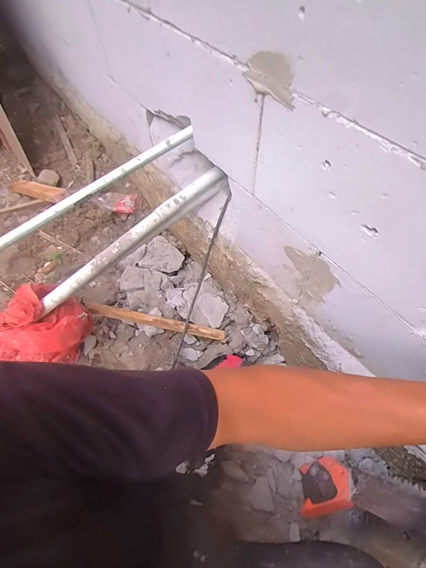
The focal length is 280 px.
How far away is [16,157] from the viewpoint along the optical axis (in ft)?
4.701

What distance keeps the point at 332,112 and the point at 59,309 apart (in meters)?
0.657

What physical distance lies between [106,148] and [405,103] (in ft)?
4.309

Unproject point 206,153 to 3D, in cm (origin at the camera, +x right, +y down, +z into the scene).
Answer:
(-1.5, -30.7, 65.2)

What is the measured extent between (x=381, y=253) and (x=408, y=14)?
23.9 cm

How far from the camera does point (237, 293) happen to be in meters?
0.828

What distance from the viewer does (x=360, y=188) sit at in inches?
13.38

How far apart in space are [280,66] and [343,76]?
0.288 feet

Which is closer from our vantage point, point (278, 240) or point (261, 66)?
point (261, 66)

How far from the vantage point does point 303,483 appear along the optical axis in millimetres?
660

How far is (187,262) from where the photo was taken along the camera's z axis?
1005 mm

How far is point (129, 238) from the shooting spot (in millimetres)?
654

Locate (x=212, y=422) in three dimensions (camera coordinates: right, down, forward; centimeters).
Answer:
(0.0, 13.2, 26.4)

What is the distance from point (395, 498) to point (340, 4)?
0.665 meters

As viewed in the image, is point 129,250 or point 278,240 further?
point 129,250

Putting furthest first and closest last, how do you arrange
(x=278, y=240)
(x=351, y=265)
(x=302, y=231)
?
(x=278, y=240)
(x=302, y=231)
(x=351, y=265)

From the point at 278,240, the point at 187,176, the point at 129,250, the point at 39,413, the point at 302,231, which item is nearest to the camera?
the point at 39,413

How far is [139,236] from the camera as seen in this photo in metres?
0.675

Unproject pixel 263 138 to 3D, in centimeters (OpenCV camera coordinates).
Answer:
(7.8, -22.4, 42.8)

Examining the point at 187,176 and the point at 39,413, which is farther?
the point at 187,176

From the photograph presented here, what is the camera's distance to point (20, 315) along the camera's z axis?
1.872ft

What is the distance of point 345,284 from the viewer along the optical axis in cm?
46.4

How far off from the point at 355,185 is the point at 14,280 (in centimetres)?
106.8
